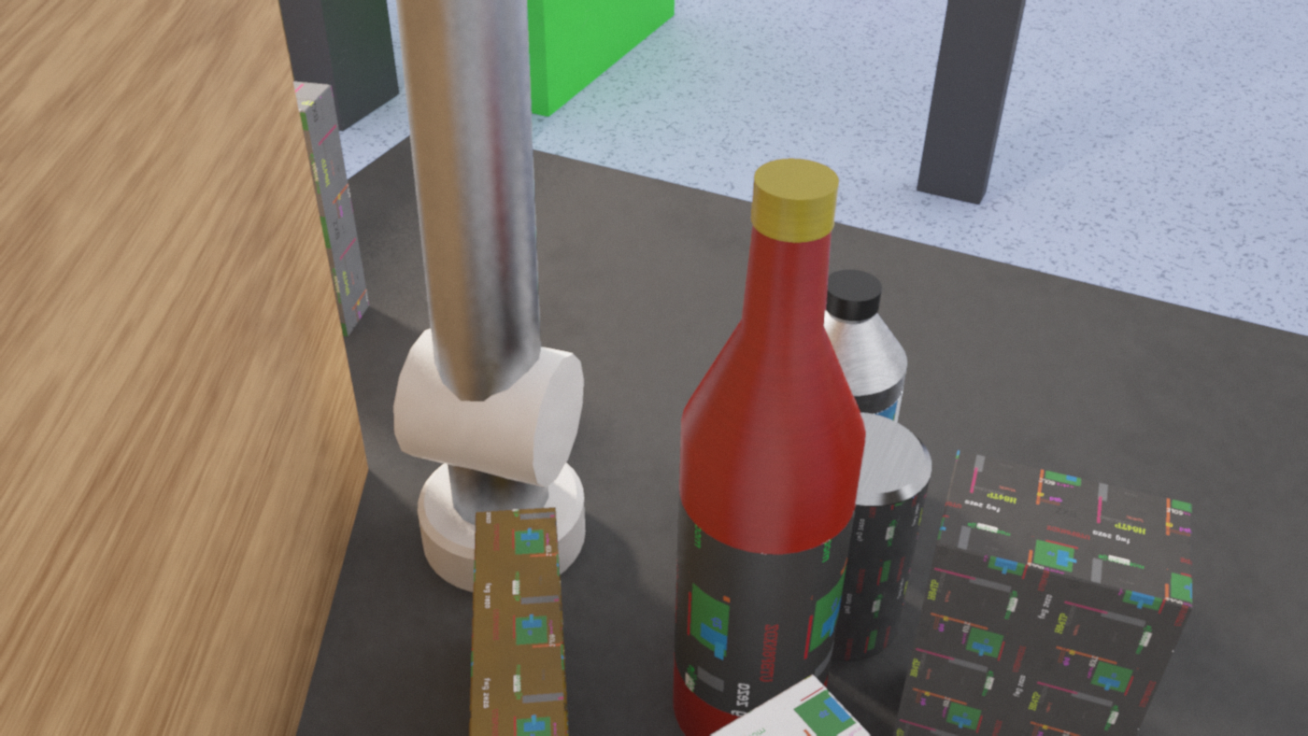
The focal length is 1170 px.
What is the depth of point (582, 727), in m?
0.58
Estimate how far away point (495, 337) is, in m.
0.57
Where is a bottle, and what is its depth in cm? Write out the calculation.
Location: (767, 472)
Endpoints: (680, 444), (863, 451)
Size in the image = sqrt((863 - 680)^2 + (451 - 444)^2) = 183 px
Actual size: about 7.3 cm
Distance = focal length * actual size / size in the image = 1170 * 7.3 / 183 = 46.7 cm
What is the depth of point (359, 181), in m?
1.02
